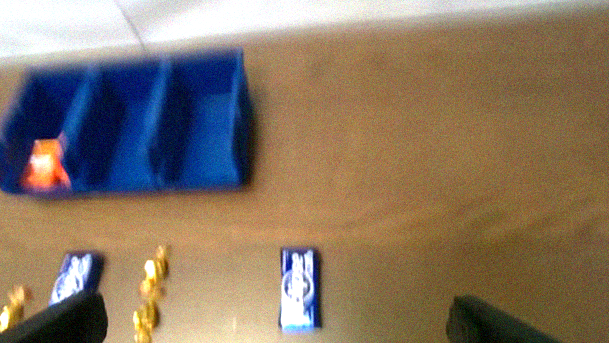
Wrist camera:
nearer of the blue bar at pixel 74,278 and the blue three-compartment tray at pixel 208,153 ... blue bar
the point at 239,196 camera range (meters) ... 0.438
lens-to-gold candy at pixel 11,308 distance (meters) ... 0.383
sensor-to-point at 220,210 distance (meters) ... 0.430
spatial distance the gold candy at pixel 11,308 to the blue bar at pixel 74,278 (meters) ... 0.095
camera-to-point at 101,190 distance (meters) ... 0.427
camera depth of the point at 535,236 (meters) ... 0.386
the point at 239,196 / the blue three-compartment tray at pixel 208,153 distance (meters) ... 0.073
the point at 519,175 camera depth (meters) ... 0.425
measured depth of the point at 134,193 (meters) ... 0.453
